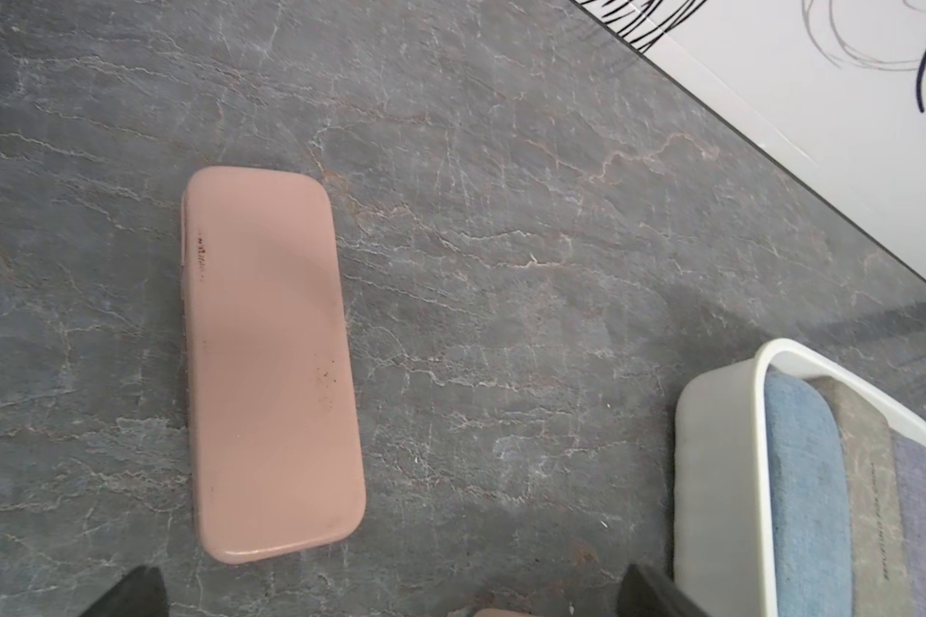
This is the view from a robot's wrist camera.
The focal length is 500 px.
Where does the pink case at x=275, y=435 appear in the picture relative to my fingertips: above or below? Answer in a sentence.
The pink case at x=275, y=435 appears above the fingertips in the picture.
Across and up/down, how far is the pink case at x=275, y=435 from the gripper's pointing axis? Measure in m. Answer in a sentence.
It's 0.051 m left and 0.053 m down in the gripper's frame.
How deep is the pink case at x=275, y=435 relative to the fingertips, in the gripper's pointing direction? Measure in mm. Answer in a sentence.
The approach depth from the fingertips to the pink case at x=275, y=435 is about 101 mm.
